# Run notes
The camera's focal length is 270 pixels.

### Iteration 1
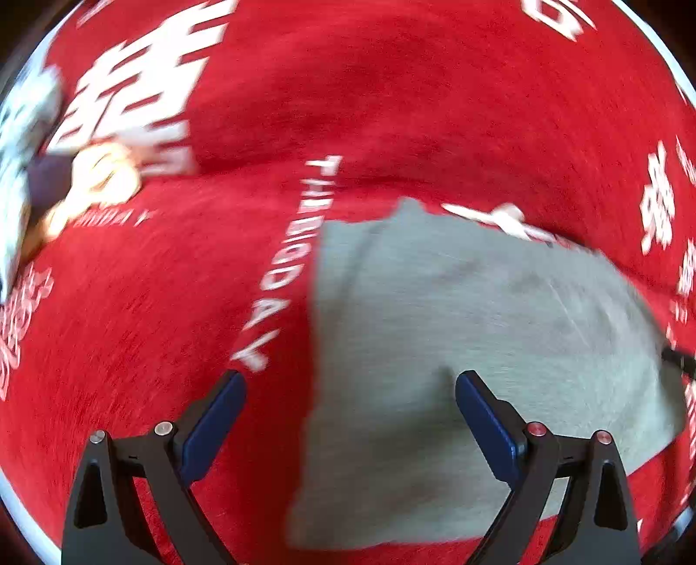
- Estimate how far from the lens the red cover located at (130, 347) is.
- Approximately 153 mm.

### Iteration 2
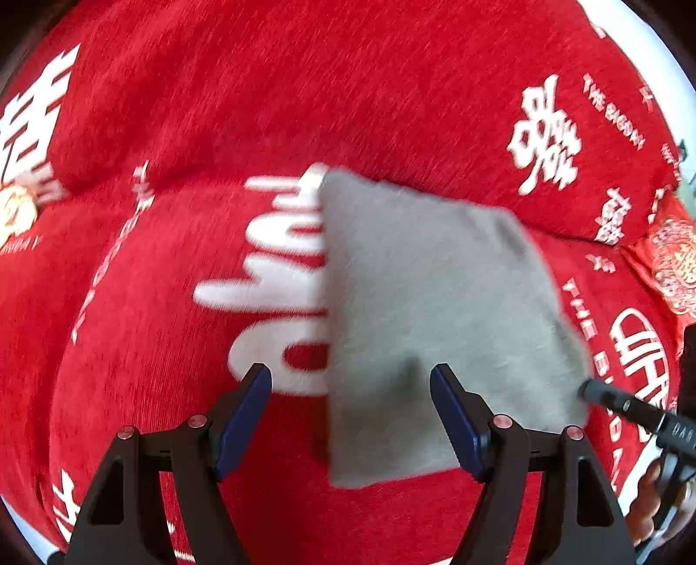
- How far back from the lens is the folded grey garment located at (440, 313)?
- Around 166 mm.

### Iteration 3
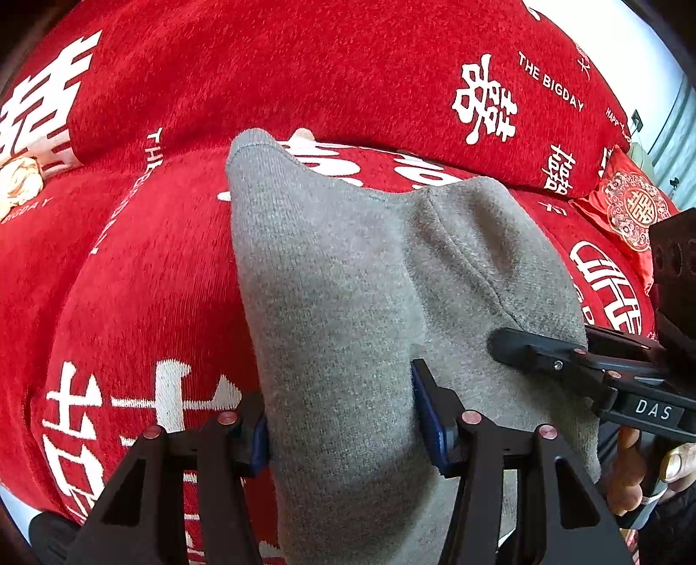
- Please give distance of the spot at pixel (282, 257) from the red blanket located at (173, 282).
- Just about 124 mm.
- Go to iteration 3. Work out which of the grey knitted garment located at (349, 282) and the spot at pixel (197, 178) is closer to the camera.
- Going with the grey knitted garment located at (349, 282).
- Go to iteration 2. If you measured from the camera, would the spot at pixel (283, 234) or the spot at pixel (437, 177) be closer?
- It's the spot at pixel (283, 234).
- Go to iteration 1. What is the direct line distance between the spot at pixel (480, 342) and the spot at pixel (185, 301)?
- Looks like 221 mm.
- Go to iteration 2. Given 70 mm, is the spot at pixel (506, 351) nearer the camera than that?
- no
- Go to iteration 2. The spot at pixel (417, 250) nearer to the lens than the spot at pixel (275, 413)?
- no
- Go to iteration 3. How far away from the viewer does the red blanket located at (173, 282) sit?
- Close to 169 mm.
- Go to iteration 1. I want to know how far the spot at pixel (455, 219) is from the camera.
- 260 mm or so.
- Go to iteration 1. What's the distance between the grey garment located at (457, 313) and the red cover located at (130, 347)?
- I'd say 239 mm.
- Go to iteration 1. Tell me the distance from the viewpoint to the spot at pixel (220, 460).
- Close to 125 mm.
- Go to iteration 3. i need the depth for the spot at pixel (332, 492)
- 71 mm, roughly.
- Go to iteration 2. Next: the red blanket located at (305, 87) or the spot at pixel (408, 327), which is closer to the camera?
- Should be the spot at pixel (408, 327).
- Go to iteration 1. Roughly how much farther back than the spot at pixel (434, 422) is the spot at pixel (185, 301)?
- Depth difference is 72 mm.
